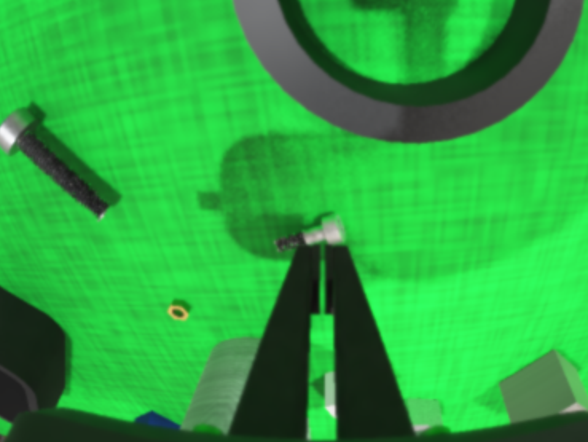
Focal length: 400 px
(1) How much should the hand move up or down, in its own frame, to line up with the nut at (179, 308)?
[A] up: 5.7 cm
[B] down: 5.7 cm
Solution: [B] down: 5.7 cm
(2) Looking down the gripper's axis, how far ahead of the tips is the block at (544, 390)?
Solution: 1.8 cm
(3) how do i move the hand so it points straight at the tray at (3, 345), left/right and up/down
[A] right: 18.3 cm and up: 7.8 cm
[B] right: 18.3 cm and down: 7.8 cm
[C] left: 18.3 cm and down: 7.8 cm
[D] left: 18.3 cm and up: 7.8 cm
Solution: [C] left: 18.3 cm and down: 7.8 cm
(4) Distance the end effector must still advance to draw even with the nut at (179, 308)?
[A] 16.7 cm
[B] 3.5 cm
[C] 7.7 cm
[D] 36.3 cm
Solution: [B] 3.5 cm
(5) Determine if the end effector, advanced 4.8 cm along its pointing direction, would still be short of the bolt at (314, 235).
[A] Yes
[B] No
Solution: [B] No
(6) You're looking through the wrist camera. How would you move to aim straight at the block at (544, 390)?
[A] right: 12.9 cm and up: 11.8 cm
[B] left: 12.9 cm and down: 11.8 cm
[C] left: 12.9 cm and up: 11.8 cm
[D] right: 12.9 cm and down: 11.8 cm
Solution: [D] right: 12.9 cm and down: 11.8 cm
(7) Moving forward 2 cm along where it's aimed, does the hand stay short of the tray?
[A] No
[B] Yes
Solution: [A] No
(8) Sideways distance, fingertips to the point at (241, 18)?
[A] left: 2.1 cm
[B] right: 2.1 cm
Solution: [A] left: 2.1 cm
